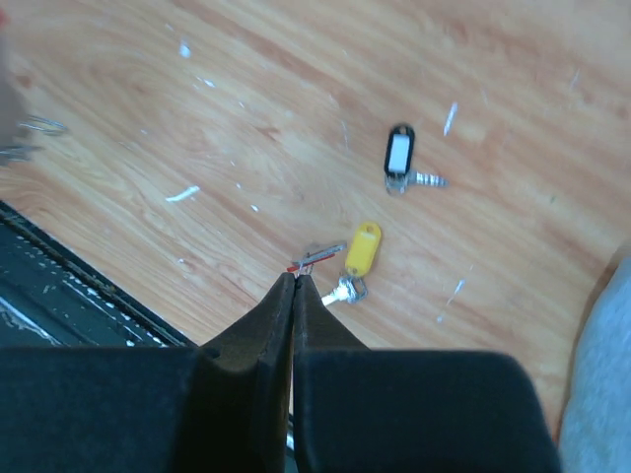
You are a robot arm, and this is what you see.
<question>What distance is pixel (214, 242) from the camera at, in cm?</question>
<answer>35.6 cm</answer>
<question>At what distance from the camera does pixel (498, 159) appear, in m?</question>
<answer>0.321 m</answer>
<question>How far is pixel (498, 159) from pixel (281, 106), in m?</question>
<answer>0.194 m</answer>
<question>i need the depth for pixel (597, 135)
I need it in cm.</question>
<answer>31.0 cm</answer>
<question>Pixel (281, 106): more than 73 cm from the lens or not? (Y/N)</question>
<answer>N</answer>
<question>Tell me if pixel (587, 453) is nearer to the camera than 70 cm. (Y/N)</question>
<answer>Y</answer>
